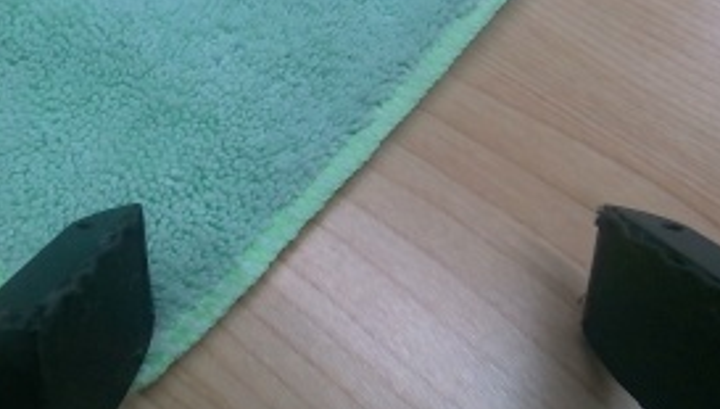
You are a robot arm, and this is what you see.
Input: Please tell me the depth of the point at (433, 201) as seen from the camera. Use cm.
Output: 11.5 cm
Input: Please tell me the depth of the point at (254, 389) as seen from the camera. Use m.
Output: 0.097 m
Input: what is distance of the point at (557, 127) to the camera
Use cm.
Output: 12.5 cm
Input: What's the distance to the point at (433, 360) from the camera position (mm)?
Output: 101 mm
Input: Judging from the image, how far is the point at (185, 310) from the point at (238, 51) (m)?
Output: 0.053 m
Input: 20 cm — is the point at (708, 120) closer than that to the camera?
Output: Yep
